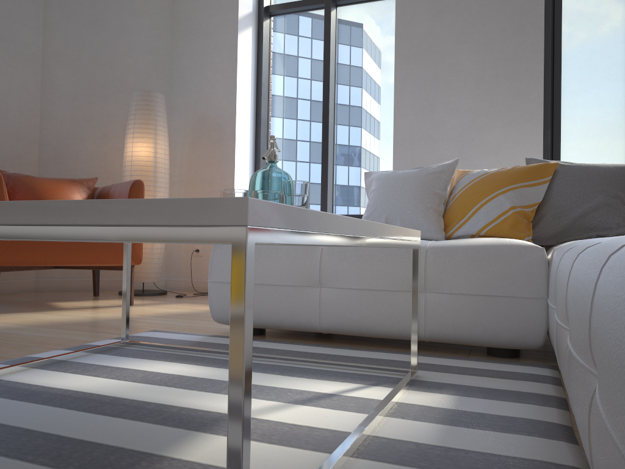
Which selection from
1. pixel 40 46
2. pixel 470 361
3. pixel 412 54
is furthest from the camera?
pixel 40 46

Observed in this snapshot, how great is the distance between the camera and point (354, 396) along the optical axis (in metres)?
1.37

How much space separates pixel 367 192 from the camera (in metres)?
3.00

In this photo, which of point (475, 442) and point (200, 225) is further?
point (475, 442)

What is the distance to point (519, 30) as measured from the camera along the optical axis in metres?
3.63

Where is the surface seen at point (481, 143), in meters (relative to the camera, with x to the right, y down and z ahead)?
(1.15, -0.62, 3.70)

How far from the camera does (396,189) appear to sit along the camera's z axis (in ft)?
8.93

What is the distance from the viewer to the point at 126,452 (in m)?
0.98

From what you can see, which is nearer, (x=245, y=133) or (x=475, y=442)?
(x=475, y=442)

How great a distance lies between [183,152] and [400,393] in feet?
11.9

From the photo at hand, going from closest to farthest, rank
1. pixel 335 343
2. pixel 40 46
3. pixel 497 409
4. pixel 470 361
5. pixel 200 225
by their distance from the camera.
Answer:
pixel 200 225
pixel 497 409
pixel 470 361
pixel 335 343
pixel 40 46

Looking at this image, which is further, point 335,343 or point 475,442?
point 335,343

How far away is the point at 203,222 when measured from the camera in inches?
24.8

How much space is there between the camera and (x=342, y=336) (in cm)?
239

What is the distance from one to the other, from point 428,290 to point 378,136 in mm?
2658

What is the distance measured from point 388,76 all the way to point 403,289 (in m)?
2.85

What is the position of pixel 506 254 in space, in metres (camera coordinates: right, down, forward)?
(0.68, 0.07, 1.89)

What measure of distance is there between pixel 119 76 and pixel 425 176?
9.75 ft

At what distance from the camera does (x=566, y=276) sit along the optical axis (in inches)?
44.2

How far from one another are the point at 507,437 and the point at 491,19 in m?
3.31

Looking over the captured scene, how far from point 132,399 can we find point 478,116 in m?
3.11

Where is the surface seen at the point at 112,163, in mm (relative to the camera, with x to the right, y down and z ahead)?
(-1642, -584, 4448)

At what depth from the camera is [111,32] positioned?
446cm
